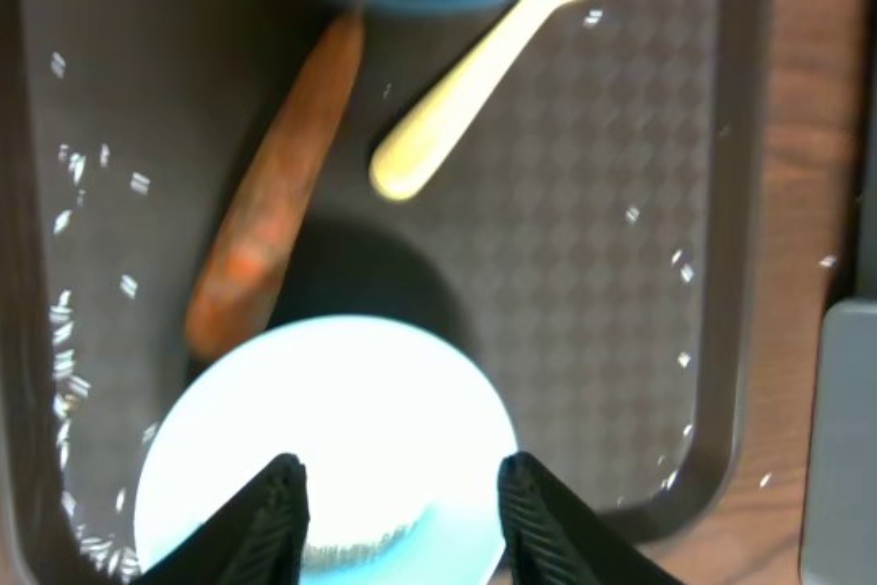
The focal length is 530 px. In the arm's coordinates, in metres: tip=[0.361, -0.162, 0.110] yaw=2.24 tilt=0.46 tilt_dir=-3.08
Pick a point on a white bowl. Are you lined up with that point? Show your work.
White bowl: pixel (346, 390)
Spot straight below the gripper: (319, 362)
Gap right in the picture ≈ 0.011 m
Gap up in the picture ≈ -0.012 m
Picture right, in the arm's axes = (cos(yaw), sin(yaw)) = (cos(2.24), sin(2.24)) = (-0.620, 0.784)
Picture up, in the arm's axes = (-sin(yaw), cos(yaw)) = (-0.784, -0.620)
Move = gap right × picture right + gap up × picture up = 0.011 × (-0.620, 0.784) + (-0.012) × (-0.784, -0.620) = (0.003, 0.016) m
Goal = tip + move = (0.361, -0.162) + (0.003, 0.016) = (0.364, -0.146) m
Length of the move = √(0.003² + 0.016²) = 0.016 m
Lined up (within 0.02 m)? 0.016 < 0.02, so yes
